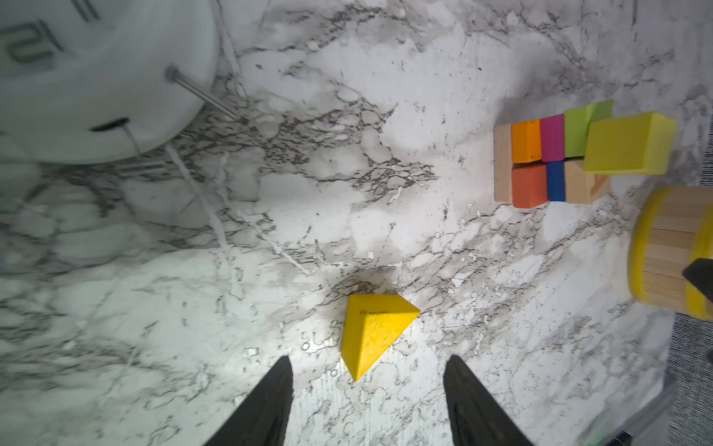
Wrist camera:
Is the tower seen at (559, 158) positioned less than 5in from the arm's fingertips? True or false? False.
which way to nudge the arm for the white round clock, left or right Left.
what sideways move puts the gripper in line with the wedge in inches? Right by 0.3in.
